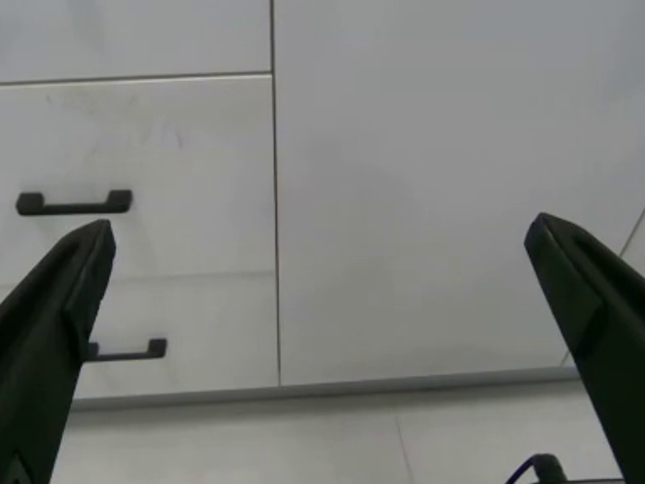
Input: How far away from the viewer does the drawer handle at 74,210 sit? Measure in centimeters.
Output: Close to 48.5 centimeters.
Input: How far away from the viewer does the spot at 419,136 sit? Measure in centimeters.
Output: Close to 50.9 centimeters.
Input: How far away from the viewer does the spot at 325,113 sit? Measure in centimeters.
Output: Close to 48.2 centimeters.
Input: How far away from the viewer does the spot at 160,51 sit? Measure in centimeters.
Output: Close to 43.2 centimeters.
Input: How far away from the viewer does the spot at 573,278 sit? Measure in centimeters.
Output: Close to 11.7 centimeters.
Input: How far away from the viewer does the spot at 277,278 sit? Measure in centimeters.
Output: Close to 59.6 centimeters.
